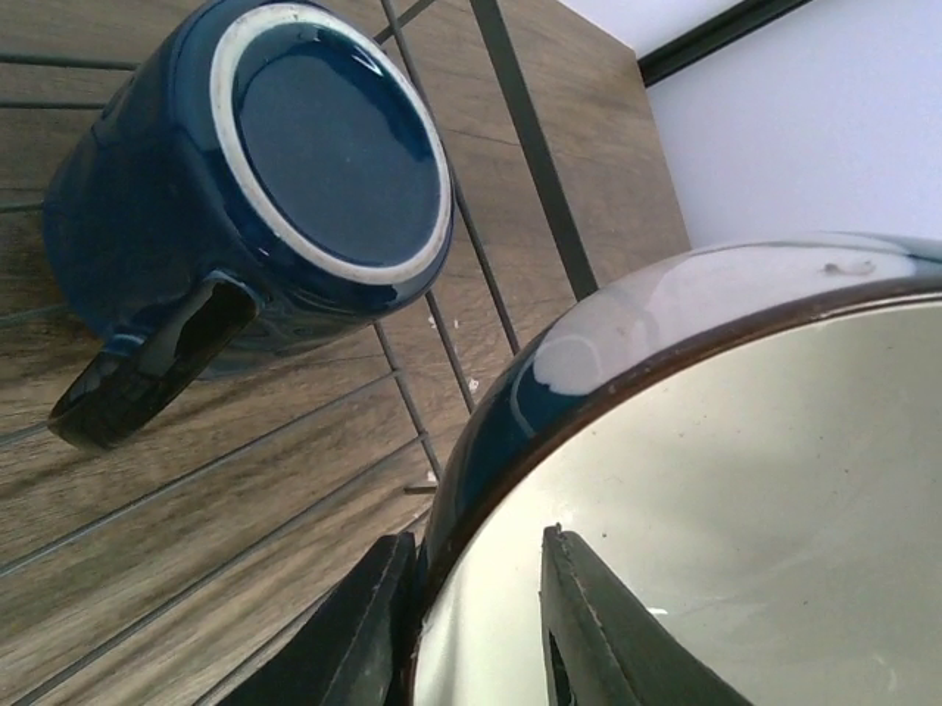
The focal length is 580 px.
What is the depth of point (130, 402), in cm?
12.7
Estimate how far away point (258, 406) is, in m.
0.224
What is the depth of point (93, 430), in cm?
13.4
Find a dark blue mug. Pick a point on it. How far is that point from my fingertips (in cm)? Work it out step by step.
Where the fingertips would meet: pixel (480, 568), depth ≈ 9.5 cm
Dark blue mug: pixel (250, 206), depth ≈ 11.8 cm
Forward = object depth − fingertip depth = 11.8 − 9.5 = 2.3 cm
Right of the fingertips ≈ -4.7 cm
Down from the fingertips ≈ -6.6 cm
Distance = √(forward² + right² + down²) = √(2.3² + (-4.7)² + (-6.6)²) = 8.4 cm
